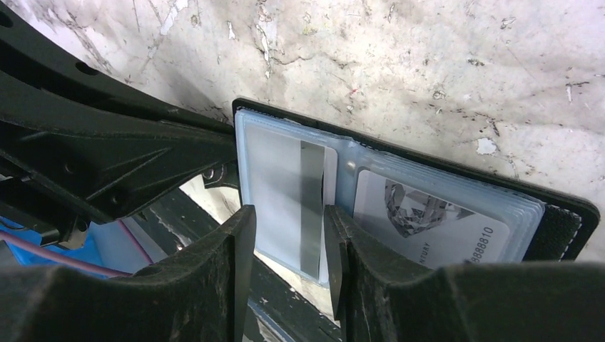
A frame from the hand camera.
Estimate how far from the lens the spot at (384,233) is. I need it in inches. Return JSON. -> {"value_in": 5.0}
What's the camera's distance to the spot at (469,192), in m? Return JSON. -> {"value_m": 0.101}
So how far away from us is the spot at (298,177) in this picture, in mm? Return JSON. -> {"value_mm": 153}
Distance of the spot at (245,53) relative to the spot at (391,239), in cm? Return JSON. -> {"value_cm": 11.2}
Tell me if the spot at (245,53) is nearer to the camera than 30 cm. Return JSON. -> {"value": true}
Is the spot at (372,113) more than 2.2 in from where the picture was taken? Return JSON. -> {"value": true}
